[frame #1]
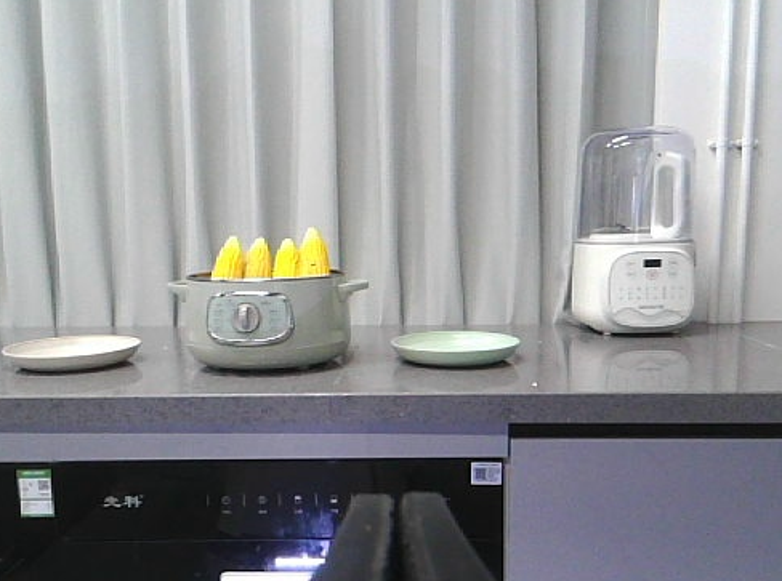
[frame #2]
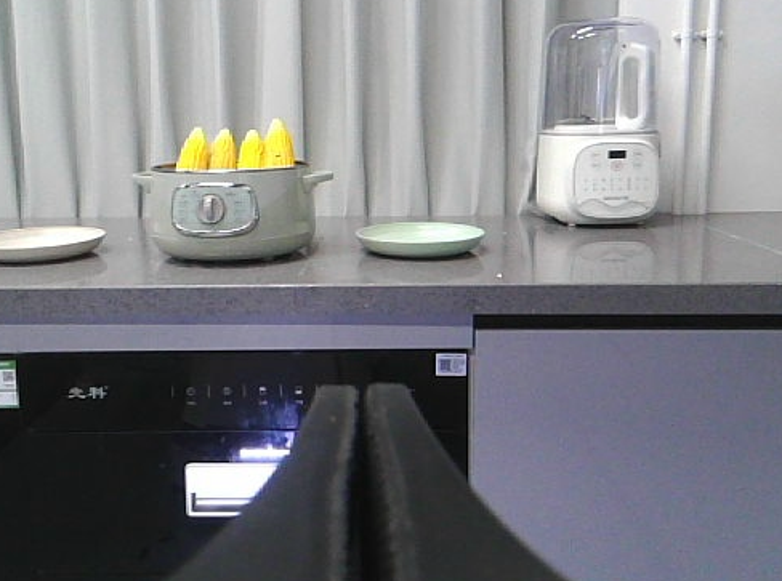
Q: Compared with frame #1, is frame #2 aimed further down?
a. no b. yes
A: b
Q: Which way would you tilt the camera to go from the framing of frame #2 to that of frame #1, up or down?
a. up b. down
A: a
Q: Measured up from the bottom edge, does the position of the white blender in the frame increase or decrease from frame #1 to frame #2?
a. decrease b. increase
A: b
